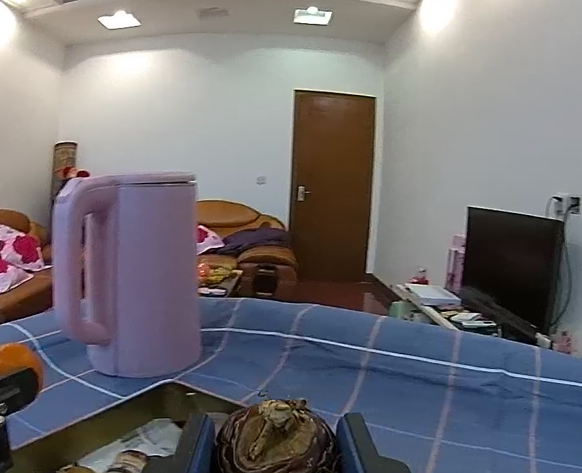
The distance from the camera to the spot at pixel (x=278, y=117) exceeds that to the spot at pixel (x=165, y=250) by 3.94 m.
For the spot at pixel (x=516, y=343) versus the spot at pixel (x=445, y=219), closer to the camera is the spot at pixel (x=516, y=343).
The distance from the camera to the spot at pixel (x=315, y=26) exceeds that to the spot at pixel (x=335, y=381) by 3.71 m.
The spot at pixel (x=402, y=229) lies at roughly 3.66 m from the camera.
The vector from the spot at pixel (x=445, y=219) to the spot at pixel (x=165, y=250) has a length of 2.65 m.
